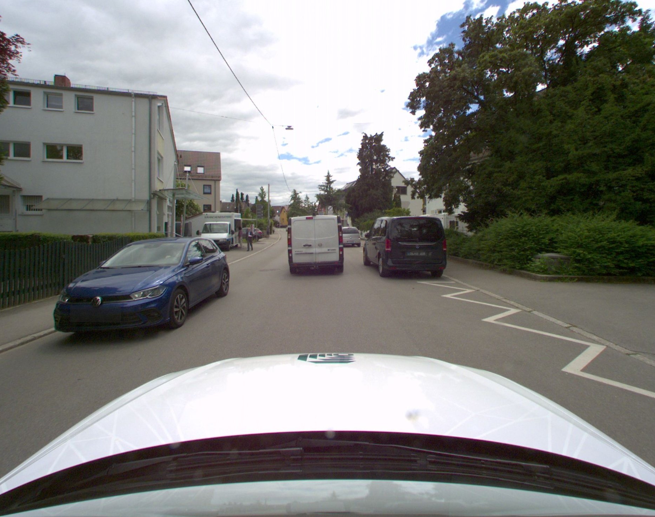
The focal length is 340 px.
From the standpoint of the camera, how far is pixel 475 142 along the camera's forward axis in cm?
1384

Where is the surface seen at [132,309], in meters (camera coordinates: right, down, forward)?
(-3.07, 0.78, 5.42)

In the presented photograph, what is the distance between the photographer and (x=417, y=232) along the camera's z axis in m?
12.3

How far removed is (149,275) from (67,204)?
14982 millimetres

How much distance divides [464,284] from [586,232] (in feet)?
11.6

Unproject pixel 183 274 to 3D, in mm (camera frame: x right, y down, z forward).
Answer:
(-2492, 255, 5926)

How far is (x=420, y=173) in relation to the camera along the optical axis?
16858mm

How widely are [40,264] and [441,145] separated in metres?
14.1

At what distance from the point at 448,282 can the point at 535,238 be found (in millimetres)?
3197

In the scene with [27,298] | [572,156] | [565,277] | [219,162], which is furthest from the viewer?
[219,162]

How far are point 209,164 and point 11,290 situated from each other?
150ft

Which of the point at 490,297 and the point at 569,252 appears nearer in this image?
the point at 490,297

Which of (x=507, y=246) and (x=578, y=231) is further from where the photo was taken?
(x=507, y=246)

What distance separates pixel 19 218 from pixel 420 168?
66.3 ft

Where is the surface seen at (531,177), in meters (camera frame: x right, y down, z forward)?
(6.96, -2.75, 11.57)

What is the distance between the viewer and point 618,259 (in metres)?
9.13

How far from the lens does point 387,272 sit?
10465 mm

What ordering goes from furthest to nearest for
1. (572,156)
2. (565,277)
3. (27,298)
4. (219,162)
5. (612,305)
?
(219,162)
(572,156)
(565,277)
(27,298)
(612,305)

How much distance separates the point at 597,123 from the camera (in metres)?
10.5

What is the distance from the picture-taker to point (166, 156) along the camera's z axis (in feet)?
75.1

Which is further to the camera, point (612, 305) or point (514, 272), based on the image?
point (514, 272)

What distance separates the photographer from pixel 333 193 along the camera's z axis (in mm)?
42095

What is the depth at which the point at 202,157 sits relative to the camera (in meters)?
49.6
